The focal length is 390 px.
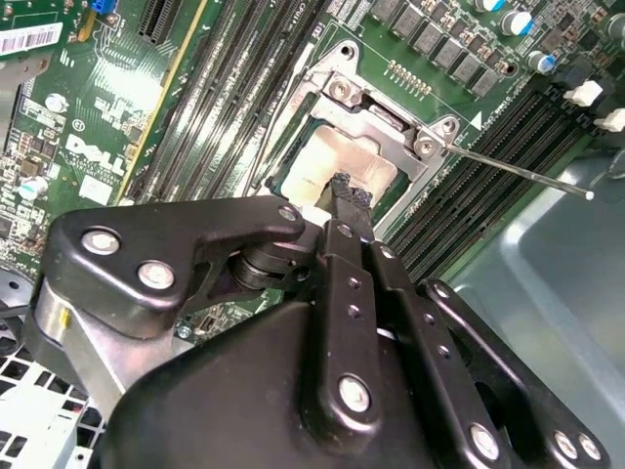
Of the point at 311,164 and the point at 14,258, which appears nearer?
the point at 311,164

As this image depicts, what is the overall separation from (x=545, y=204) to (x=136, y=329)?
195 millimetres

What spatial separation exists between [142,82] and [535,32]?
0.16m

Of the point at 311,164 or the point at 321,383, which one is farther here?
the point at 311,164

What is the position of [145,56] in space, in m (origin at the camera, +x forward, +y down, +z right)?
(0.154, -0.071, -0.067)

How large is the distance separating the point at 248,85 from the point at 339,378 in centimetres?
13.1

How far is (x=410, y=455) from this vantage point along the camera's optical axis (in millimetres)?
65

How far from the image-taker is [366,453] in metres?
0.06

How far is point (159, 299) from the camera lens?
0.07 metres

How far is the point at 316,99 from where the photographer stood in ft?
0.52

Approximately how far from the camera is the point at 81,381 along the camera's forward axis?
76mm

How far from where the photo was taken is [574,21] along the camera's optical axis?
0.15m

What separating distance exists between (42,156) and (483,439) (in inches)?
7.91

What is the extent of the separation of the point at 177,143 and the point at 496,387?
0.15 metres

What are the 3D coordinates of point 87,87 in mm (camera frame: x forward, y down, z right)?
(160, -61, -93)

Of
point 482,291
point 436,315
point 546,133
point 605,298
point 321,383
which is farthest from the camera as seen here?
point 482,291

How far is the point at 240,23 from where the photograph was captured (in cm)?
14.7

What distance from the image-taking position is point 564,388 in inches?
5.61

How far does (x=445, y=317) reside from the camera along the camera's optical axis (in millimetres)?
110

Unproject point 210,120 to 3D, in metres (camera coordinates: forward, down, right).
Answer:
(0.166, -0.048, -0.043)

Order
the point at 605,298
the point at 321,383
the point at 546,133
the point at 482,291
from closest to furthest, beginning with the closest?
the point at 321,383
the point at 605,298
the point at 546,133
the point at 482,291

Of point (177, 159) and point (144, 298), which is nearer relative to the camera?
point (144, 298)

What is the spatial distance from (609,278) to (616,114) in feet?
0.22
